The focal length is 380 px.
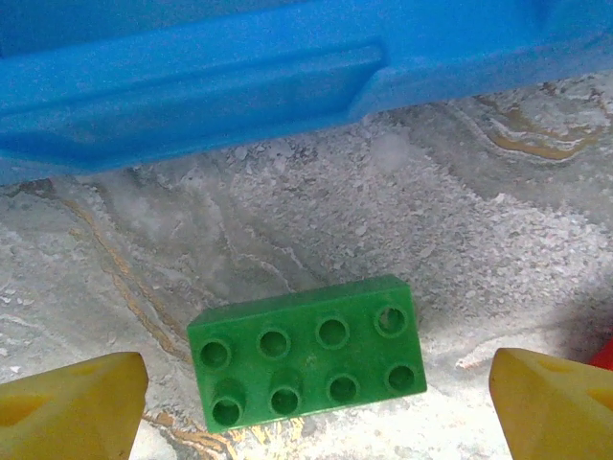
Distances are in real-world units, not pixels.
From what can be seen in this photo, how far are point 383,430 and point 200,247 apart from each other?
0.283 feet

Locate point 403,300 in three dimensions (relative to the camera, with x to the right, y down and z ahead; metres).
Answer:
(0.025, 0.019, 0.103)

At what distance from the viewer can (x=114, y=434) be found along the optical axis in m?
0.080

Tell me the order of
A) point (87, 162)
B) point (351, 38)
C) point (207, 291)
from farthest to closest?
point (207, 291) → point (87, 162) → point (351, 38)

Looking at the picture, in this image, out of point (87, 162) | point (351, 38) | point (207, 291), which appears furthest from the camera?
point (207, 291)

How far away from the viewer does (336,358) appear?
103 mm

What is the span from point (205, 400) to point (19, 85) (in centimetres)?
8.5

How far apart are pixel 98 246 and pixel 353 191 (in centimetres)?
8.5

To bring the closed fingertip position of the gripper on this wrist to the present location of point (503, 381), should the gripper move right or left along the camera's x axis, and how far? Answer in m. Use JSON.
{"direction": "right", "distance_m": 0.044}

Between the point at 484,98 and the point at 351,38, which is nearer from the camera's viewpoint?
the point at 351,38

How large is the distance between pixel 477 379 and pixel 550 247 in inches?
1.97

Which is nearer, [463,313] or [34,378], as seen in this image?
[34,378]

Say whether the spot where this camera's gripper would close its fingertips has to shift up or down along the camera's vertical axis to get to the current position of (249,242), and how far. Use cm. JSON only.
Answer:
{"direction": "up", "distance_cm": 3.1}

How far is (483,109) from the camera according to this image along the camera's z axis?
12.1 centimetres

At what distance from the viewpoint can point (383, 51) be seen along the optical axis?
0.225 feet

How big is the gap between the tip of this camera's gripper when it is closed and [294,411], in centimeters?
1.7

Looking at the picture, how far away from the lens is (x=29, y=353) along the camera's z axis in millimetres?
122

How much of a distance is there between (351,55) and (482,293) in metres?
0.091

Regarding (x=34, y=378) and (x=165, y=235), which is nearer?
(x=34, y=378)

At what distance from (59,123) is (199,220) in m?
0.052

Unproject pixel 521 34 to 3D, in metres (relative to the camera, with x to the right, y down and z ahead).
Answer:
(0.038, -0.035, 0.067)

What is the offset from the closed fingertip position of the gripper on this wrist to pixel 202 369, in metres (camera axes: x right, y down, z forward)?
(-0.031, 0.003, 0.010)

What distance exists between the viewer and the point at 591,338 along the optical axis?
0.412ft

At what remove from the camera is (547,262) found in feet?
0.407

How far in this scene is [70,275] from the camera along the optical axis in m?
0.121

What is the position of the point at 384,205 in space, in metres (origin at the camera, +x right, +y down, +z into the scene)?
(0.024, -0.008, 0.122)

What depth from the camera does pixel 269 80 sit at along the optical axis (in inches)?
2.87
